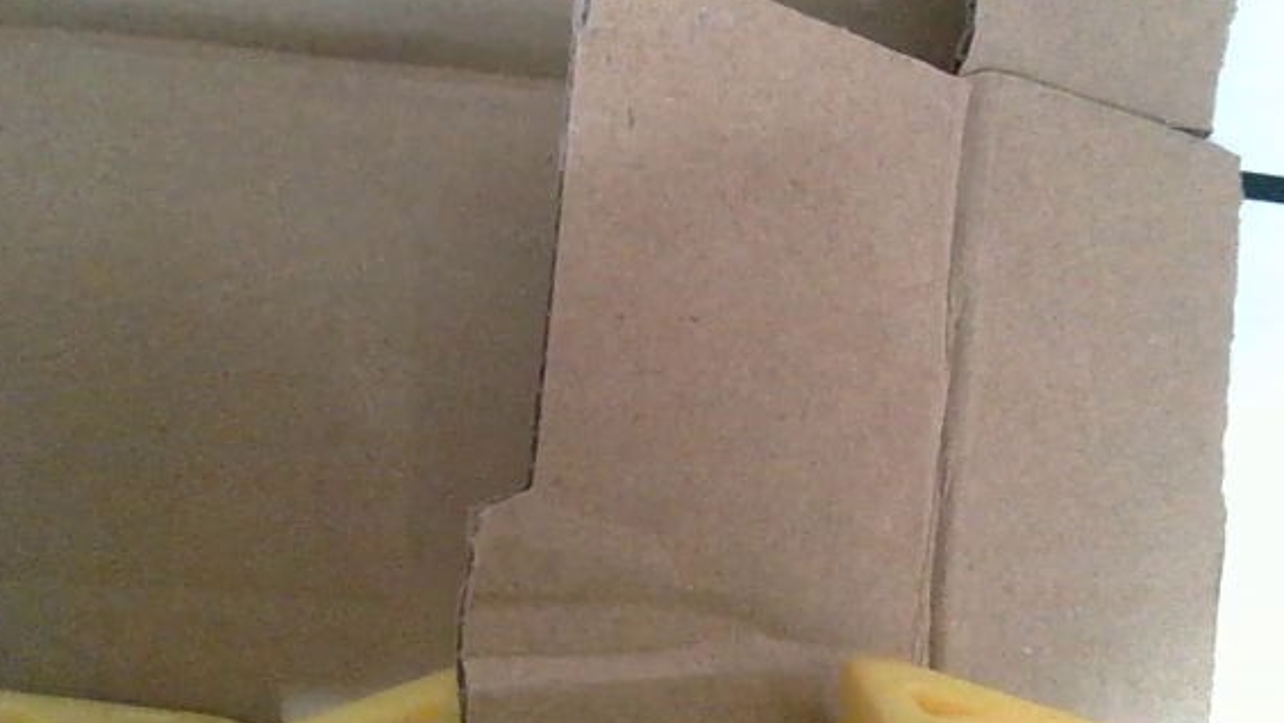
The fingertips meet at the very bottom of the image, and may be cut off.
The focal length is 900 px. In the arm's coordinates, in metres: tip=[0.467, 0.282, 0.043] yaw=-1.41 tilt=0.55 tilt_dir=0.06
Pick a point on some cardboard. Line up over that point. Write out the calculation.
Cardboard: at (887, 353)
Where the gripper would land: (676, 711)
Offset right in the image ≈ 0.024 m
Offset up in the image ≈ 0.038 m
Image right, in the arm's axes = (cos(yaw), sin(yaw)) = (cos(-1.41), sin(-1.41)) = (0.160, -0.987)
Image up, in the arm's axes = (-sin(yaw), cos(yaw)) = (0.987, 0.160)
Move = offset right × image right + offset up × image up = 0.024 × (0.160, -0.987) + 0.038 × (0.987, 0.160) = (0.041, -0.018) m
New position = tip + move = (0.467, 0.282) + (0.041, -0.018) = (0.508, 0.264) m
Distance to move = √(0.041² + (-0.018)²) = 0.045 m
Lined up already (within 0.02 m)? 0.045 ≥ 0.02, so no
